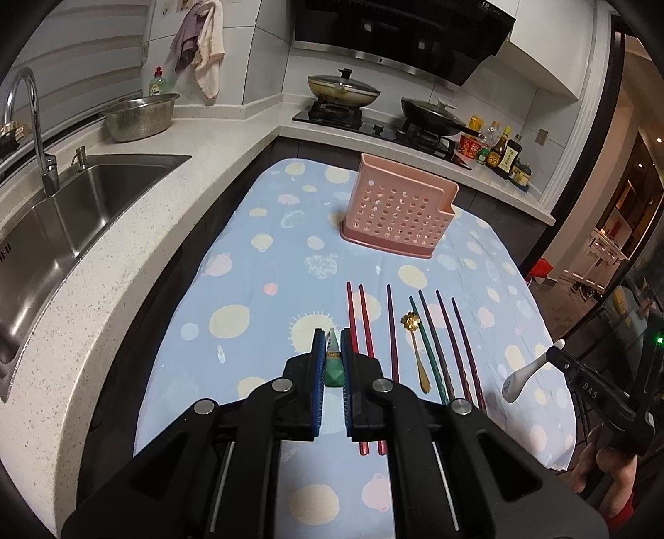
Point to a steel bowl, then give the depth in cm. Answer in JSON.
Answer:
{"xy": [141, 115], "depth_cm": 46.9}

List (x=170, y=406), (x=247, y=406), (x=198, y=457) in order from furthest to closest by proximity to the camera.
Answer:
(x=170, y=406)
(x=247, y=406)
(x=198, y=457)

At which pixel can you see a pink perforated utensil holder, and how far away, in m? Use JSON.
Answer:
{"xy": [398, 212], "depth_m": 0.406}

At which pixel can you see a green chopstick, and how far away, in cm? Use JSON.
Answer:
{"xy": [333, 365], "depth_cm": 11.3}

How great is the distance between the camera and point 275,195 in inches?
20.10

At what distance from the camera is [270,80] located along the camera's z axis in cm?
89.1

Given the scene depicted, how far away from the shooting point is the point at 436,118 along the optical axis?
872mm

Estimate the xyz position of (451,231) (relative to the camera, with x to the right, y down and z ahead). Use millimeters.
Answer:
(298, -95, 588)

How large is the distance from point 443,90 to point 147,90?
1.422 metres

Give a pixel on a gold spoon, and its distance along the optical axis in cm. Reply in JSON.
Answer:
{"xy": [415, 353], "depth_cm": 31.5}

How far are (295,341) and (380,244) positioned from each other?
0.247m

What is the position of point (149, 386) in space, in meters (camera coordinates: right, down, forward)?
(-0.200, 0.128, 0.204)

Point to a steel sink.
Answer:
(74,207)

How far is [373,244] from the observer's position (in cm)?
45.5

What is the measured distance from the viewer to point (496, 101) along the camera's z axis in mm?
1029

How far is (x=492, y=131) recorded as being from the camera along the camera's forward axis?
1102 millimetres

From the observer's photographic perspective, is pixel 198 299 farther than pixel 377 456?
Yes

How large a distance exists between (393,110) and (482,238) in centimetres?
97.6

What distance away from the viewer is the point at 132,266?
9.07 inches

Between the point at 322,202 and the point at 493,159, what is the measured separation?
3.839ft

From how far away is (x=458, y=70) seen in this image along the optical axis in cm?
86.9

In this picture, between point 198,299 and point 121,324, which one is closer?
point 121,324
